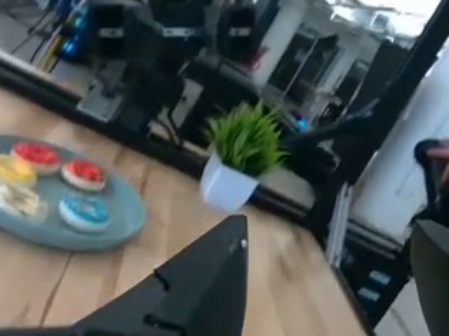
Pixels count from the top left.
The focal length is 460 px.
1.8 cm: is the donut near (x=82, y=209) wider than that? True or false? true
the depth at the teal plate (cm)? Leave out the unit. 37.9
